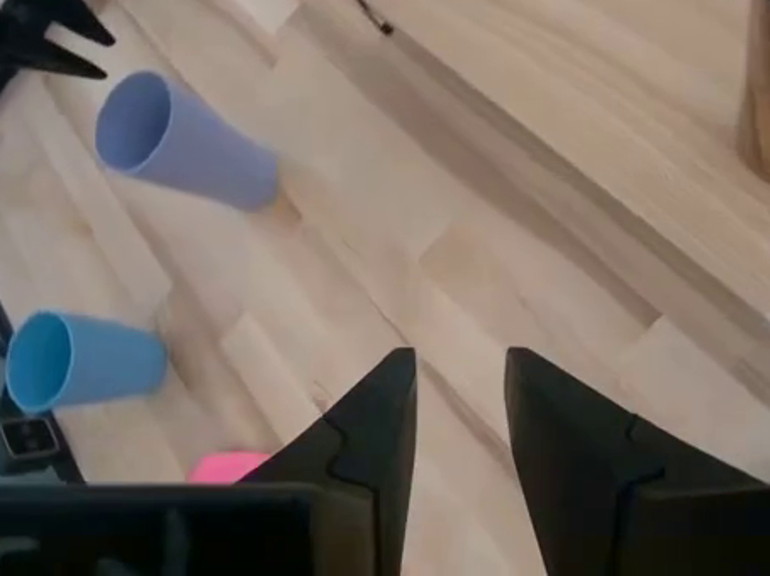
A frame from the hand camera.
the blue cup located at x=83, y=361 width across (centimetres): 7
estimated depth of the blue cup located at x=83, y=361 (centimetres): 42
